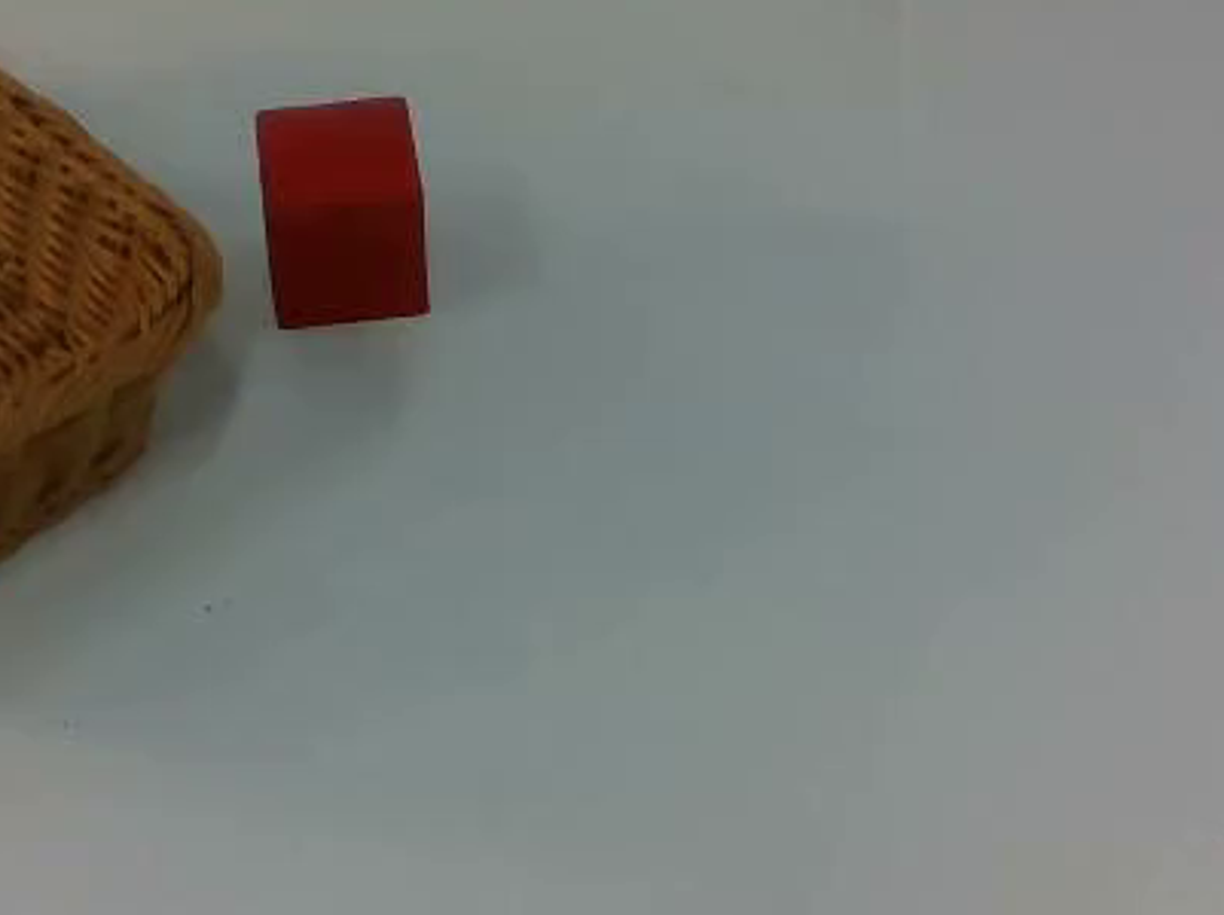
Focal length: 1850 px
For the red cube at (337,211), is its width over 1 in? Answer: yes
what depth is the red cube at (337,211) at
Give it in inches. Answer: approx. 21.7 in
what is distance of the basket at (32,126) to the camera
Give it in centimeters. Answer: approx. 55.2 cm
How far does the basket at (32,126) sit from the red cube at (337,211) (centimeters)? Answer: approx. 9.4 cm
